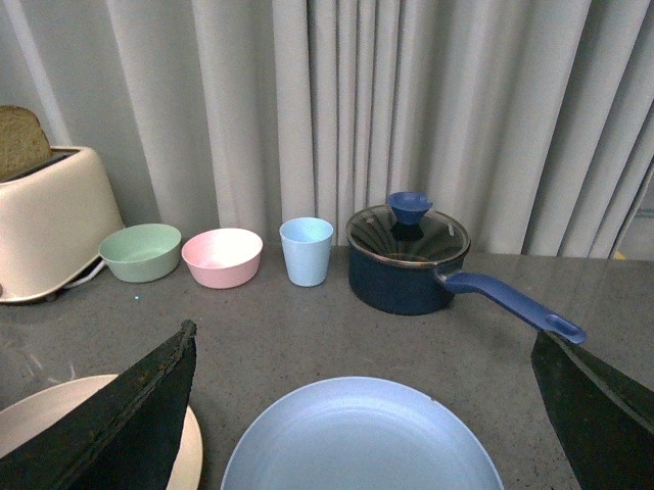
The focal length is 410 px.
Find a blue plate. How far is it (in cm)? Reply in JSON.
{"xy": [357, 438], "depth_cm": 37.9}
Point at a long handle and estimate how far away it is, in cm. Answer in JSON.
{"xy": [510, 302], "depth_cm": 41.8}
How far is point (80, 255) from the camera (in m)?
0.588
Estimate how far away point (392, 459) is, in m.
0.361
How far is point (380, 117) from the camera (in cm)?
57.5
